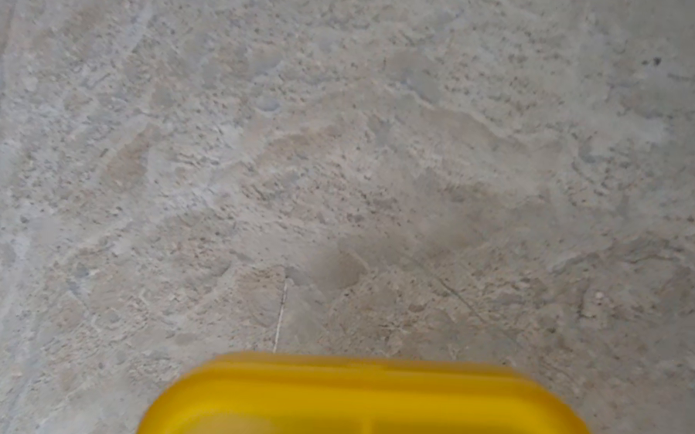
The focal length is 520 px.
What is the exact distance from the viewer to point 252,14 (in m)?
0.18

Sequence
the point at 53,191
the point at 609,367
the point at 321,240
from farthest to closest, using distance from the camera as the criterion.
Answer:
the point at 53,191, the point at 321,240, the point at 609,367

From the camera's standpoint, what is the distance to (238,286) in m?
0.17

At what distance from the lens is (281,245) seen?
6.48 inches

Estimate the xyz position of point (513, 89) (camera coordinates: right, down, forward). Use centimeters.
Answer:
(4.7, -3.2, 15.8)

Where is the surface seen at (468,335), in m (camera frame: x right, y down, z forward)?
(0.035, 0.032, 0.147)

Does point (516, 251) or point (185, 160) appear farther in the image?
point (185, 160)

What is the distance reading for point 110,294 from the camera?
175 mm

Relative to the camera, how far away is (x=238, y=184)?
0.17m

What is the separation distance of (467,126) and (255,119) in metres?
0.07

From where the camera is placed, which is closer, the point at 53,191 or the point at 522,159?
the point at 522,159

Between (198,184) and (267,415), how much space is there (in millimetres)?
116

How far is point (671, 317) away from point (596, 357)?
21 mm

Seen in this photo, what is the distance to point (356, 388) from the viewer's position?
0.07 metres

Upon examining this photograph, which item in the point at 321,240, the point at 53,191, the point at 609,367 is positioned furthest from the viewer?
the point at 53,191

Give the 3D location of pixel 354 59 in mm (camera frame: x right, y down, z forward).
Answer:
(2, -42, 171)

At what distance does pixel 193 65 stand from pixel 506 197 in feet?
0.35

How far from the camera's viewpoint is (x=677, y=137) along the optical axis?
146mm

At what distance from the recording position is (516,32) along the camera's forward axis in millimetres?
161

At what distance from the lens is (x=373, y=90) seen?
6.59 inches

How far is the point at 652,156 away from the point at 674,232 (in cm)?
2.0

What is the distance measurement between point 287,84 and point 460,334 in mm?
90

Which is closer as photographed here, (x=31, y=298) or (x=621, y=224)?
(x=621, y=224)
